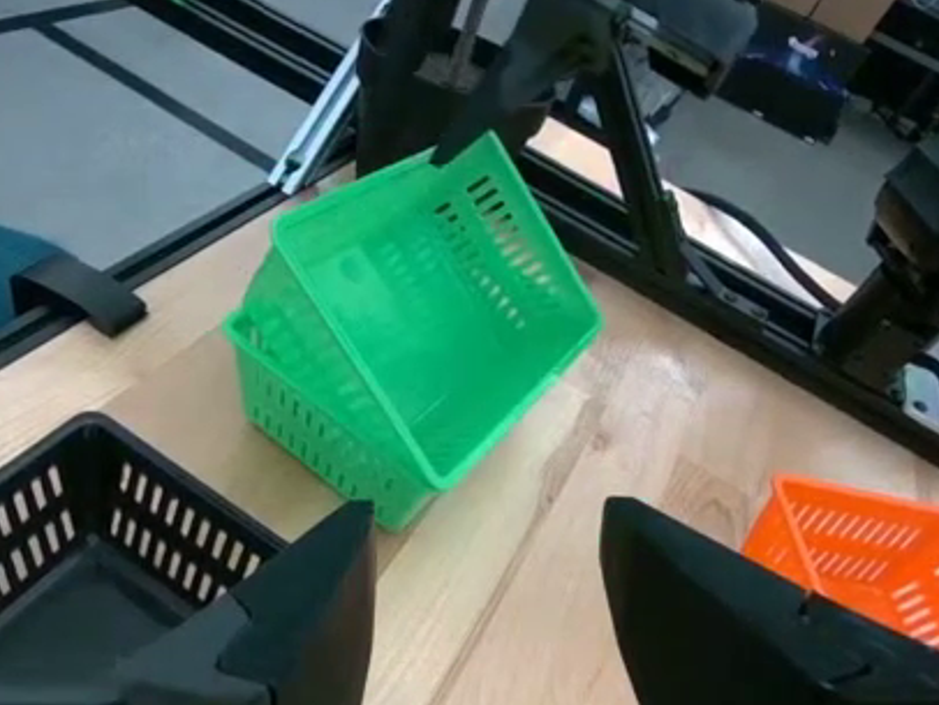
From the lens, the black basket at (58, 622) is about 0.256 meters away.
From the lens, the orange basket at (886, 553) is about 0.359 meters away.
From the lens, the green basket at (415, 322) is about 0.374 meters away.
The black basket at (58, 622) lies to the gripper's left.
Relative to my fingers, the orange basket at (886, 553) is on my right.
